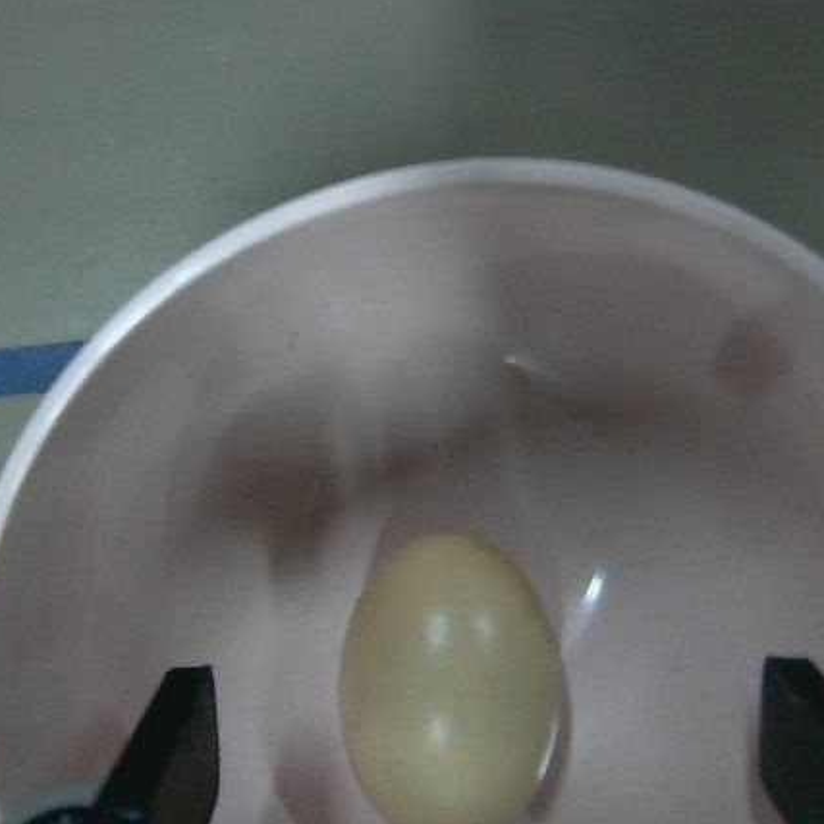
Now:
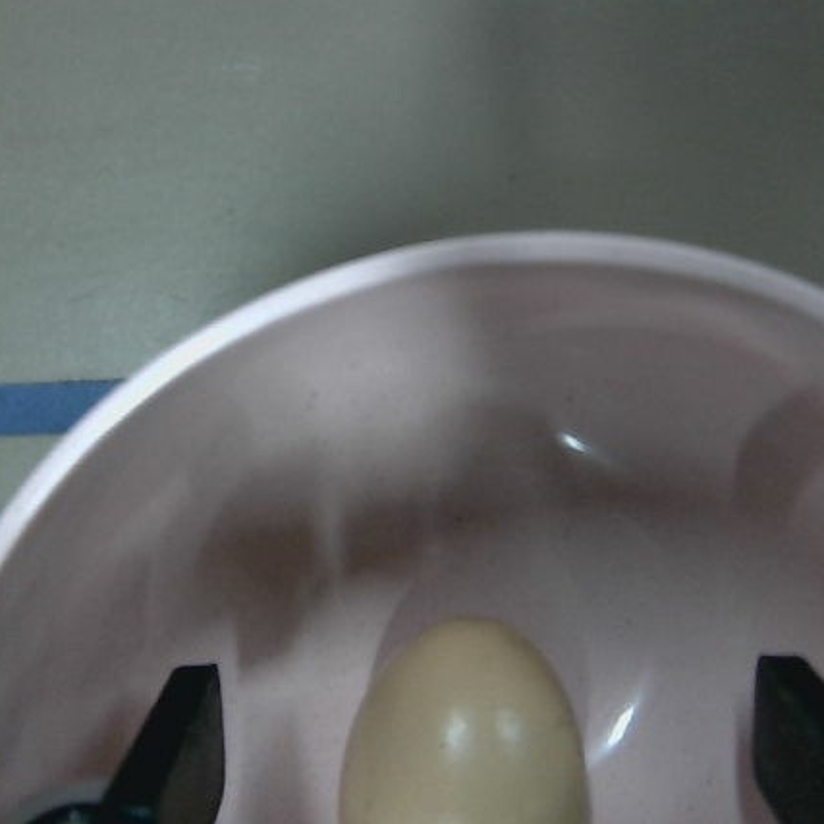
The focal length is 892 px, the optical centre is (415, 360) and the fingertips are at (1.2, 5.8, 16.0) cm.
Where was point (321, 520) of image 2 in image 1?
[308, 454]
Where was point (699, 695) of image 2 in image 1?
[661, 593]
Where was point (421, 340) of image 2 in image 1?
[390, 278]
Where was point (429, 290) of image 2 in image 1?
[398, 215]
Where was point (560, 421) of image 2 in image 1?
[522, 347]
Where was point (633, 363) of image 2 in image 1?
[583, 289]
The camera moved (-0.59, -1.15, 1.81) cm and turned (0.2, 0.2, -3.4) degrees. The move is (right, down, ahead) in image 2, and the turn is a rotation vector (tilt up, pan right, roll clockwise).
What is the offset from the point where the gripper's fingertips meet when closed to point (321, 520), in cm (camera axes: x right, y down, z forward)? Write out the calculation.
In image 1: (308, 454)
Lens distortion: small
Corrected for the turn = (308, 454) rotated by (-0.2, -0.2, 3.4) degrees = (299, 451)
Parallax in y = 451 - 520 = -69 px
Pixels from centre = 451 - 360 = 91 px
Depth = (focal length × move down - pixels from centre × move ahead) / parallax = (892 × (-1.15) - 91 × 1.81) / (-69) = (-1025.8 - 164.71) / (-69) = -1190.51 / (-69) = 17.3 cm
Right of the camera = (x - centre x) × depth / focal length = (321 - 415) × 17.3 / 892 = -1.8 cm
Down from the camera = (y - centre y) × depth / focal length = (520 - 360) × 17.3 / 892 = 3.1 cm
From the fingertips = (right, down, depth) - fingertips = (-1.8, 3.1, 17.3) - (1.2, 5.8, 16.0) = (-3.0, -2.7, 1.3) cm
Is that point where the fingertips would close? no
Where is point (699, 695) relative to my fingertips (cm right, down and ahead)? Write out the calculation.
In image 1: (661, 593)
Lens distortion: small
Corrected for the turn = (661, 593) rotated by (-0.2, -0.2, 3.4) degrees = (644, 610)
Parallax in y = 610 - 695 = -85 px
Pixels from centre = 610 - 360 = 250 px
Depth = (focal length × move down - pixels from centre × move ahead) / parallax = (892 × (-1.15) - 250 × 1.81) / (-85) = (-1025.8 - 452.5) / (-85) = -1478.3 / (-85) = 17.4 cm
Right of the camera = (x - centre x) × depth / focal length = (699 - 415) × 17.4 / 892 = 5.5 cm
Down from the camera = (y - centre y) × depth / focal length = (695 - 360) × 17.4 / 892 = 6.5 cm
From the fingertips = (right, down, depth) - fingertips = (5.5, 6.5, 17.4) - (1.2, 5.8, 16.0) = (4.3, 0.7, 1.4) cm
Is that point where the fingertips would close? maybe
